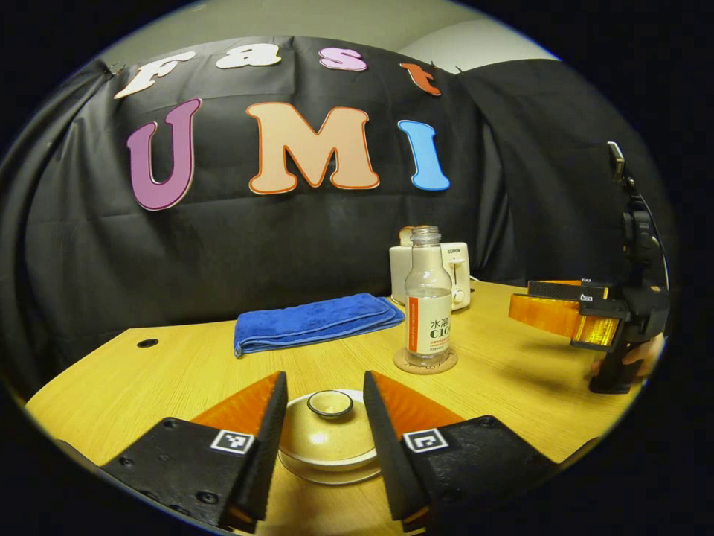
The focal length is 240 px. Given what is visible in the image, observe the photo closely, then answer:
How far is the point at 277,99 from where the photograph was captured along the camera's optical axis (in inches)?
18.90

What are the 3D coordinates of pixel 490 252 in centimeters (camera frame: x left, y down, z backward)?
(-44.2, -5.8, -69.5)

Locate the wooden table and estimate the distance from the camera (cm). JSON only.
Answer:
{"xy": [184, 372], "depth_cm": 24.5}

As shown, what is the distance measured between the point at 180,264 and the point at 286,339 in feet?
1.144

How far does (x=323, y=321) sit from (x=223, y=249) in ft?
0.994

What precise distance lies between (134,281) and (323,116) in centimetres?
71.4

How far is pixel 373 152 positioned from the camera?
60.1 cm

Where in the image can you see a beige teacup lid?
(329,439)

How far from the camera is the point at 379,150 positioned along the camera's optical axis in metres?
0.606

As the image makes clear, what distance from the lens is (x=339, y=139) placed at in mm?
557

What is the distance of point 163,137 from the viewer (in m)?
0.349

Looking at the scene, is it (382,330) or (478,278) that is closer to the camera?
(382,330)

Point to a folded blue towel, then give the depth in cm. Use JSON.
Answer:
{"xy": [314, 321], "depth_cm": 43.9}

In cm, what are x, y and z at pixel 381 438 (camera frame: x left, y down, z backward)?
(-1.4, 8.4, -7.8)

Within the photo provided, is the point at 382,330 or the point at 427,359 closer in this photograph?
the point at 427,359

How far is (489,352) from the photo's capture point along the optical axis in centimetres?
27.3

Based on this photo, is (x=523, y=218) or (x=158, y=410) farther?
(x=523, y=218)

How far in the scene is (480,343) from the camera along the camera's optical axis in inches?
12.01

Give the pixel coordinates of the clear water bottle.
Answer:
(428, 298)

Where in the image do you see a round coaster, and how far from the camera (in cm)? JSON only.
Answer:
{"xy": [425, 362], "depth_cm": 26.3}

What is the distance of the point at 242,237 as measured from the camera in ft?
1.655

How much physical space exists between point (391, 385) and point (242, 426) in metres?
0.087
